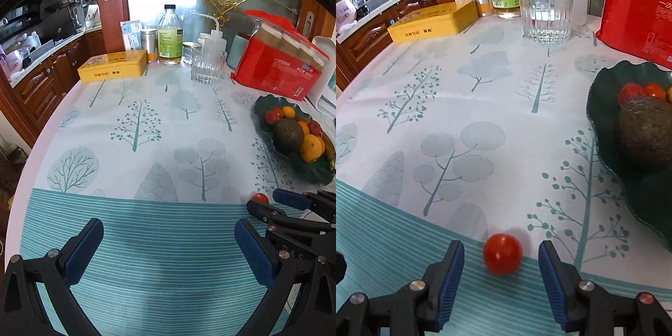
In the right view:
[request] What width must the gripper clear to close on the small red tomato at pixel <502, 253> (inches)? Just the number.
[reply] 1.0
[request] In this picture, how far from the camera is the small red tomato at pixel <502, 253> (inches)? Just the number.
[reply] 4.9
